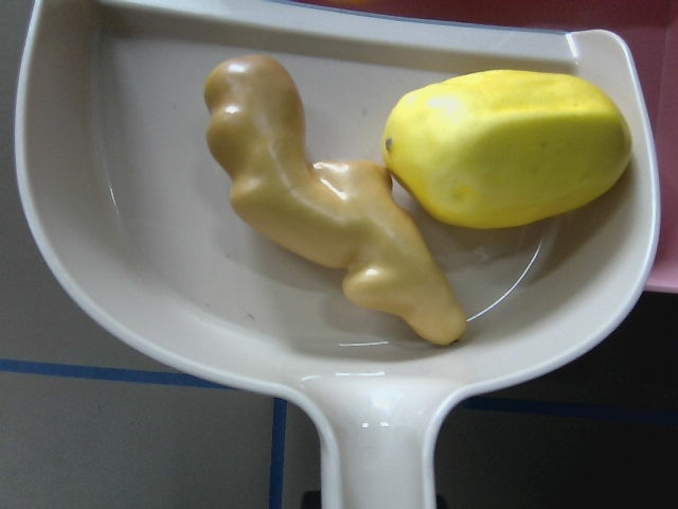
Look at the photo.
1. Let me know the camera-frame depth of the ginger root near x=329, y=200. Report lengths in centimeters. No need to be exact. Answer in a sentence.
The ginger root near x=329, y=200 lies at roughly 18 cm from the camera.
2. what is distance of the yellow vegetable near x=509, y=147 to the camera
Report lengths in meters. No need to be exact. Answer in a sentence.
The yellow vegetable near x=509, y=147 appears at a camera distance of 0.18 m.
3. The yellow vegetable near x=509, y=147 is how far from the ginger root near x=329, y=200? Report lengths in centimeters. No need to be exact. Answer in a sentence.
The vector from the ginger root near x=329, y=200 to the yellow vegetable near x=509, y=147 has a length of 7 cm.
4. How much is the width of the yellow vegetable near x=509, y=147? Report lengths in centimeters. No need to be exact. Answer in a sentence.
From the image, the width of the yellow vegetable near x=509, y=147 is estimated at 6 cm.
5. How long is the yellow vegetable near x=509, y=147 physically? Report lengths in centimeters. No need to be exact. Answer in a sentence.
The longest side of the yellow vegetable near x=509, y=147 is approximately 9 cm.
